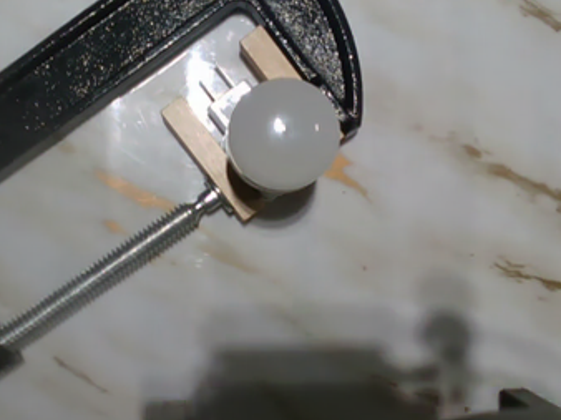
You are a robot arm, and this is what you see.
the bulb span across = 5 centimeters
